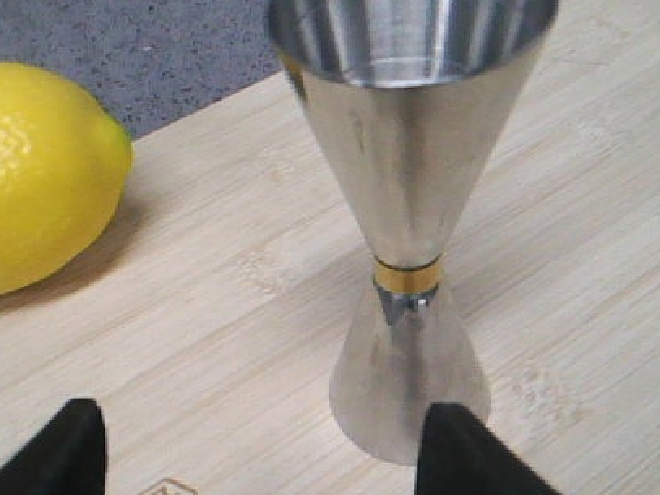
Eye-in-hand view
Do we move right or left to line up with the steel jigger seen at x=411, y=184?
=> Right for the steel jigger seen at x=411, y=184.
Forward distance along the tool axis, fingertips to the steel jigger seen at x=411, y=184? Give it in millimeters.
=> Still 33 millimeters.
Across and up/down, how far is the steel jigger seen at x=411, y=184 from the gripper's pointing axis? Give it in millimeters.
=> Move the gripper 26 millimeters right and 31 millimeters up.
